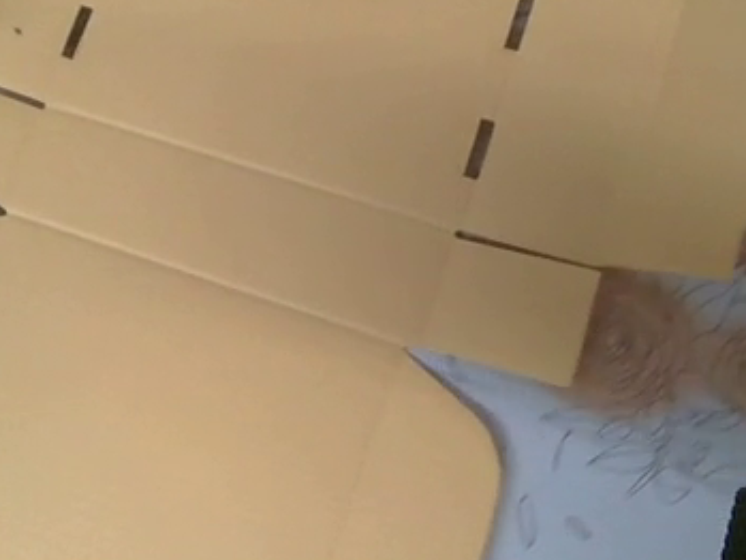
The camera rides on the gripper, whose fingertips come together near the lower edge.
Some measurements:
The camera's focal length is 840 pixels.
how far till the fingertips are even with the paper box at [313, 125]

18.9 cm

